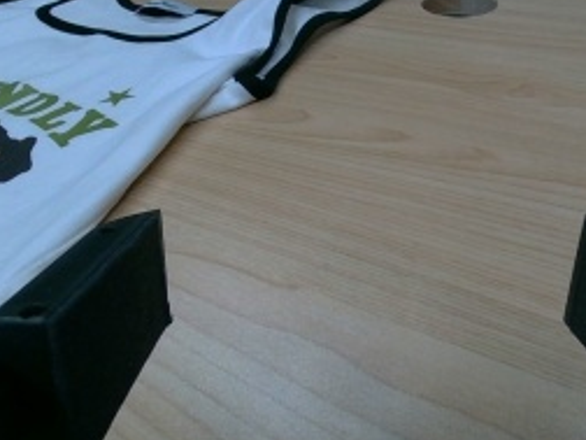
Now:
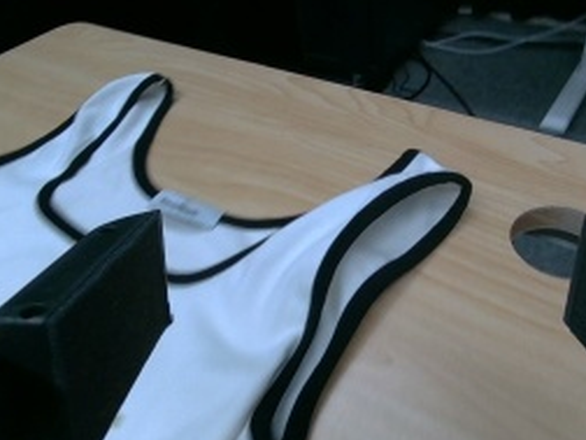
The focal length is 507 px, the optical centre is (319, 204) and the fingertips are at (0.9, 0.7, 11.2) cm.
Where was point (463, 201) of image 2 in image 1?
out of view
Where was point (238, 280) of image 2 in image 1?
[216, 29]
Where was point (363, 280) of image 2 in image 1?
[310, 17]
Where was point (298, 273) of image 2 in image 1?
[262, 16]
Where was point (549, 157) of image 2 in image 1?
out of view
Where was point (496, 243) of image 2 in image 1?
[412, 8]
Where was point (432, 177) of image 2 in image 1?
out of view
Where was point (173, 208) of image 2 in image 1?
[157, 4]
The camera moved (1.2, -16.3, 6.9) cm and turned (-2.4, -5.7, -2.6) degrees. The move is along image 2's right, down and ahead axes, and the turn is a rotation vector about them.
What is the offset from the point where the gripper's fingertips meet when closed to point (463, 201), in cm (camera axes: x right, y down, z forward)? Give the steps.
In image 1: out of view, so can't triangulate
Depth ≈ 27.3 cm
Right of the camera = (x - centre x) · depth / focal length = (463 - 319) · 27.3 / 507 = 7.8 cm
Down from the camera = (y - centre y) · depth / focal length = (201 - 204) · 27.3 / 507 = -0.2 cm
From the fingertips = (right, down, depth) - fingertips = (7.8, -0.2, 27.3) - (0.9, 0.7, 11.2) = (6.9, -0.9, 16.1) cm
Would closing now pinch that exact spot? no
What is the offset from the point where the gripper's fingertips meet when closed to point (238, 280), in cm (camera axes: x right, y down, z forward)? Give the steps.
In image 1: (216, 29)
Lens distortion: small
Without the rotation = (216, 29) rotated by (2.4, 5.7, 2.6) degrees = (275, 4)
Disparity in y = 4 - 280 = -276 px
Pixels from centre = 4 - 204 = -200 px
Depth = (focal length · move down - pixels from centre · move ahead) / disparity = (507 · (-16.3) - (-200) · 6.9) / (-276) = (-8264.1 - (-1380)) / (-276) = -6884.1 / (-276) = 24.9 cm
Right of the camera = (x - centre x) · depth / focal length = (238 - 319) · 24.9 / 507 = -4.0 cm
Down from the camera = (y - centre y) · depth / focal length = (280 - 204) · 24.9 / 507 = 3.7 cm
From the fingertips = (right, down, depth) - fingertips = (-4.0, 3.7, 24.9) - (0.9, 0.7, 11.2) = (-4.9, 3.0, 13.7) cm
Would closing now pinch that exact spot? no
